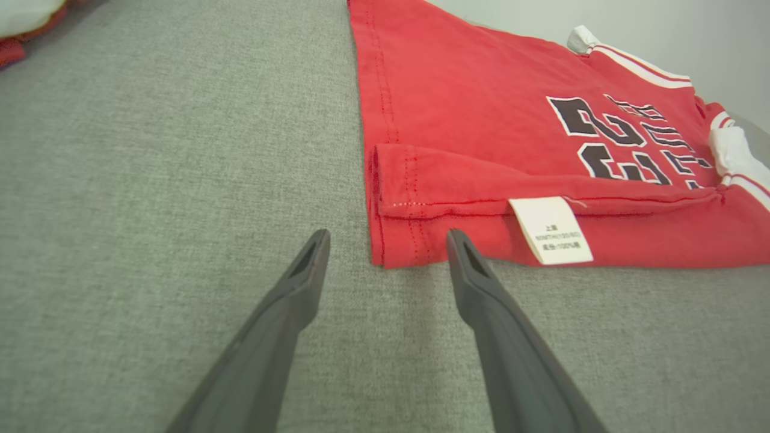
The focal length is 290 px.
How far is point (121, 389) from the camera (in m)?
0.081
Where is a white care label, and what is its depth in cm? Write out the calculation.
Position in the image: (550, 230)
Opposite edges: (537, 198), (566, 263)
Apparent size = √((566 − 537)² + (263 − 198)²) = 71 px
True size ≈ 3.0 cm
Depth = focal length × true size ÷ apparent size = 290 × 3.0 ÷ 71 = 12.3 cm
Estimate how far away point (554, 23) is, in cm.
45.6
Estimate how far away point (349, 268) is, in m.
0.112
